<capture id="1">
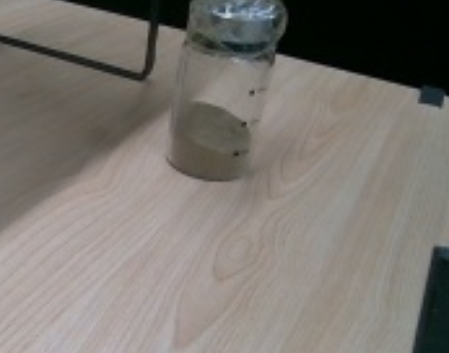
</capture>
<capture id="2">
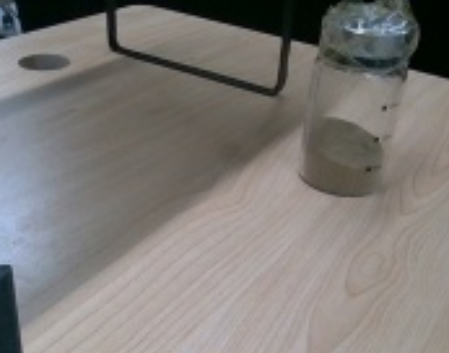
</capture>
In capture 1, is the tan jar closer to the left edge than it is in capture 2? yes
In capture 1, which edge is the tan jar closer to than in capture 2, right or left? left
